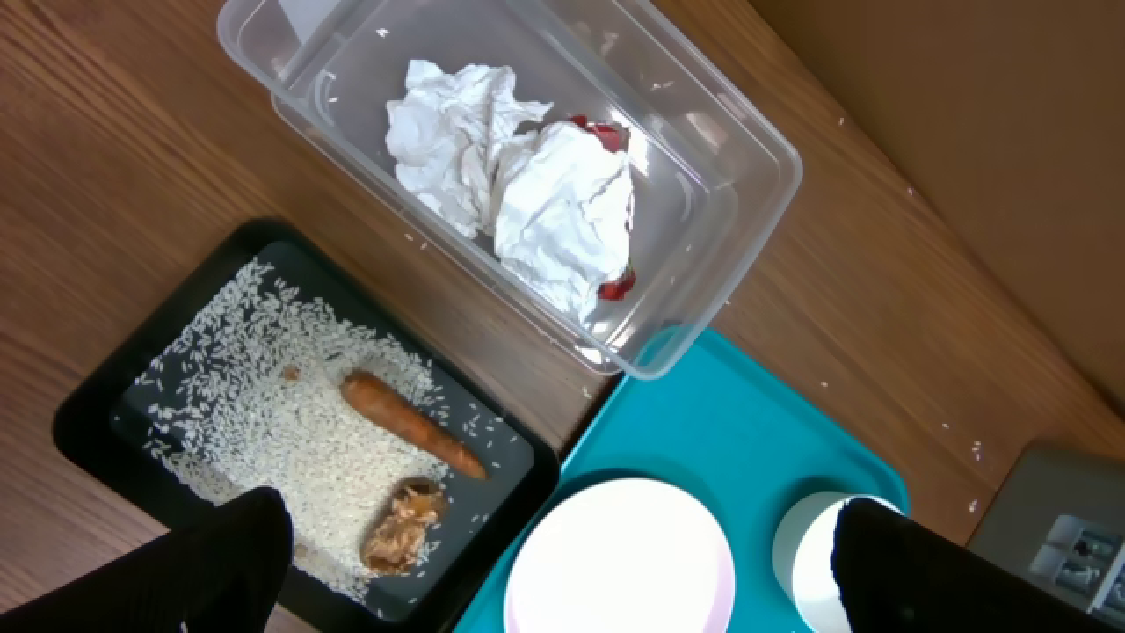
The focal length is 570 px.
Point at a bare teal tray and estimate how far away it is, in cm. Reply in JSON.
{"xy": [709, 429], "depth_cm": 47.3}
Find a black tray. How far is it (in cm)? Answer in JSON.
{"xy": [102, 421], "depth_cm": 36.3}
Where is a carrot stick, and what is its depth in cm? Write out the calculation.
Position in the image: (373, 398)
Edges: (345, 378), (480, 479)
Apparent span = sqrt((480 - 345)**2 + (479 - 378)**2) = 169 px
Real span ~ 12.0 cm
Distance = focal length * real span / apparent span = 570 * 12.0 / 169 = 40.5 cm
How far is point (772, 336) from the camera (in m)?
0.489
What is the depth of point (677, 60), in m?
0.362
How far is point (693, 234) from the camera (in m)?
0.463
